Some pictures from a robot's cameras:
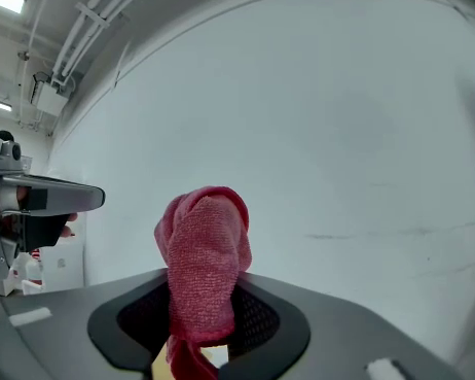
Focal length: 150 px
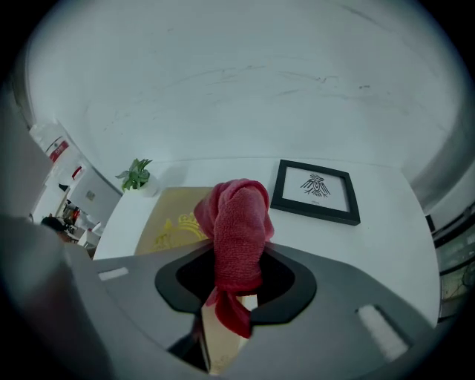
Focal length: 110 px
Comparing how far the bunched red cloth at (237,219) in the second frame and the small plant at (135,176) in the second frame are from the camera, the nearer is the bunched red cloth.
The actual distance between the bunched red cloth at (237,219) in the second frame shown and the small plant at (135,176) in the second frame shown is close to 9.2 inches.
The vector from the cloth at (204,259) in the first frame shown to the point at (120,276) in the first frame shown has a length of 30.3 inches.
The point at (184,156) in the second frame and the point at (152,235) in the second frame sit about 8.8 inches from each other.
